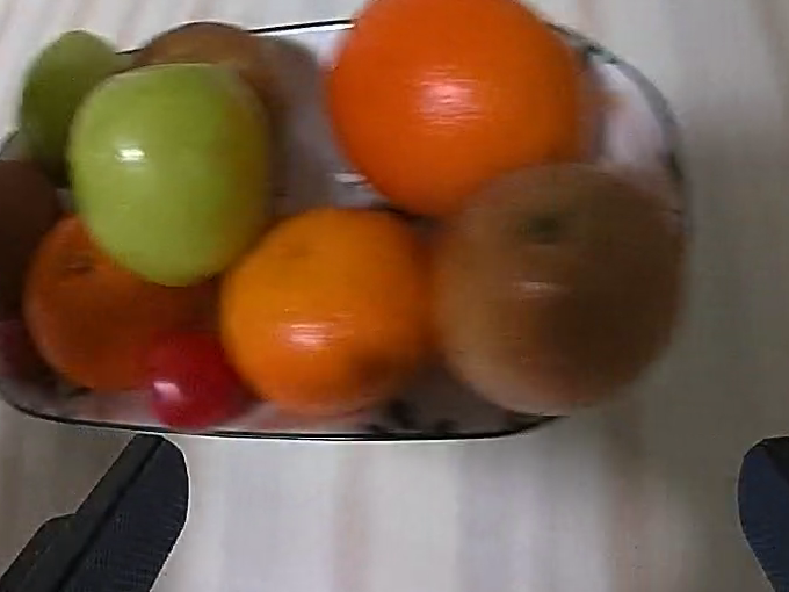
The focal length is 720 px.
Would the brown fruit at <558, 274> make it through a 10 centimetres-wide passage?
yes
Which of the fruit bowl or the brown fruit at <558, 274> is the shorter distance from the camera?
The nearer one is the brown fruit.
